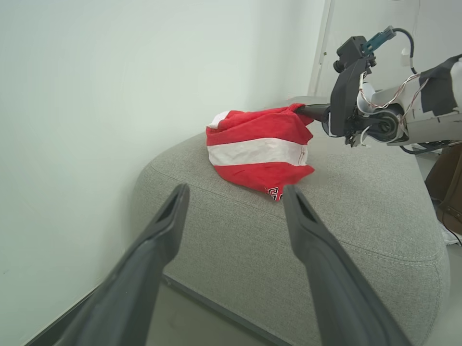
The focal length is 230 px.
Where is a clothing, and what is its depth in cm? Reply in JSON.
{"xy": [259, 144], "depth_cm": 34.7}
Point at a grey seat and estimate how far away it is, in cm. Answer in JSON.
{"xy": [359, 216], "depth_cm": 33.1}
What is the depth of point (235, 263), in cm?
36.7
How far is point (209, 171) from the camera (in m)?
0.403
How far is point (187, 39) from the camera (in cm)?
50.2
